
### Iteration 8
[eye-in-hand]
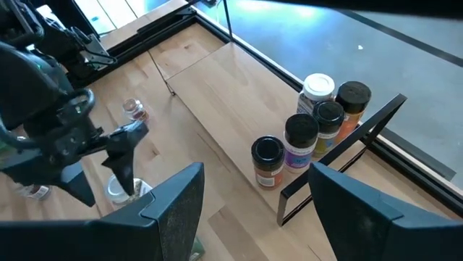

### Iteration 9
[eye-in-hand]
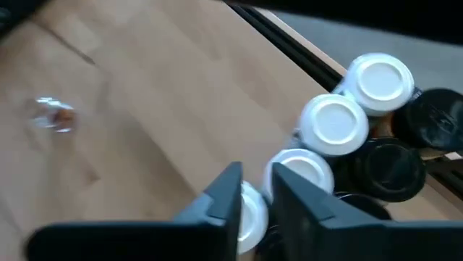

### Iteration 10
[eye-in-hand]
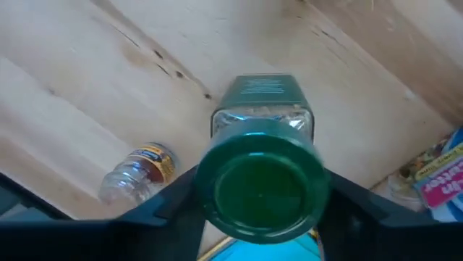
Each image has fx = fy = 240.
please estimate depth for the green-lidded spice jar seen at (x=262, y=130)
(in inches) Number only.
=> 2.8
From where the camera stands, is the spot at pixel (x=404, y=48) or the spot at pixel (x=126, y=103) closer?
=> spot at pixel (x=404, y=48)
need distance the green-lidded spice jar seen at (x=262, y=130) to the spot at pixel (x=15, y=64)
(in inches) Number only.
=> 9.7
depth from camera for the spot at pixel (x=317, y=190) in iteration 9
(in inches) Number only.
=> 3.0
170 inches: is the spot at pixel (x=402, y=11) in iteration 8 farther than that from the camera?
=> No.
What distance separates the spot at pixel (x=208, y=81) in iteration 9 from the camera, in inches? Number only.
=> 12.0
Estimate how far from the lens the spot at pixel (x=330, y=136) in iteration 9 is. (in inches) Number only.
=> 6.4
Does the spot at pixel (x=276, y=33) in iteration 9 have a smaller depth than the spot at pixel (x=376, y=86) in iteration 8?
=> Yes.
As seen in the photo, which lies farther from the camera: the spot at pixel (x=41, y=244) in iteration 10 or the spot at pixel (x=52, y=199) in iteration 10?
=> spot at pixel (x=52, y=199) in iteration 10
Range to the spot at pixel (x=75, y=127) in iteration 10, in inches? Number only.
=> 8.5
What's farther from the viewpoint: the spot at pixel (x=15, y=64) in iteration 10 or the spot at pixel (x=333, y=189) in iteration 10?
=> spot at pixel (x=15, y=64) in iteration 10
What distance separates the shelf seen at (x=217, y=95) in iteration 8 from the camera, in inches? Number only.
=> 20.3
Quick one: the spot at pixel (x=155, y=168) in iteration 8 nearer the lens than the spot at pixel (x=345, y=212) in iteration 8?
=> No.
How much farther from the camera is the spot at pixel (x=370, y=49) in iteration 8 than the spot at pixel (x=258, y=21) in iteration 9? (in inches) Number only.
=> 51.7
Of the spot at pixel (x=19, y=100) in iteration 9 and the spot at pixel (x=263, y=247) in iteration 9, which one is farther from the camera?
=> spot at pixel (x=19, y=100) in iteration 9
